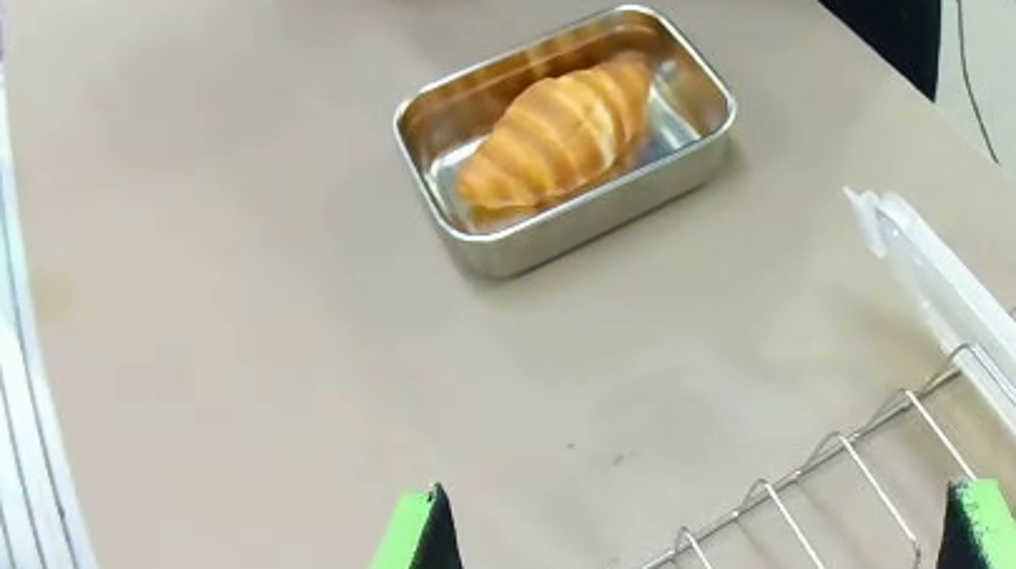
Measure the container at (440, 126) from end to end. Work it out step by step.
True span ~ 19.2 cm
Endpoints: (428, 202), (707, 66)
Span in pixels = sqrt((707 - 428)**2 + (202 - 66)**2) = 310 px
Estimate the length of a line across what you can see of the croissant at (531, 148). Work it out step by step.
True span ~ 13.0 cm
Endpoints: (456, 183), (645, 96)
Span in pixels = sqrt((645 - 456)**2 + (183 - 96)**2) = 208 px
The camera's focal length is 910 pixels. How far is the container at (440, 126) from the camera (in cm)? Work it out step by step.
Distance = focal length * true span / span in pixels = 910 * 19.2 / 310 = 56.4 cm
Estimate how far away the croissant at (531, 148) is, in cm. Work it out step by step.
Distance = focal length * true span / span in pixels = 910 * 13.0 / 208 = 56.9 cm
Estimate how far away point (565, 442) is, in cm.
46.9
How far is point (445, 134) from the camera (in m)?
0.57
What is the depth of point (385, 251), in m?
0.54
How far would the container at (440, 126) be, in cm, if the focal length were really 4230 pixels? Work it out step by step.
Distance = focal length * true span / span in pixels = 4230 * 19.2 / 310 = 262.0 cm
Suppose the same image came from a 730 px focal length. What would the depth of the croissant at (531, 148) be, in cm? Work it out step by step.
Distance = focal length * true span / span in pixels = 730 * 13.0 / 208 = 45.6 cm
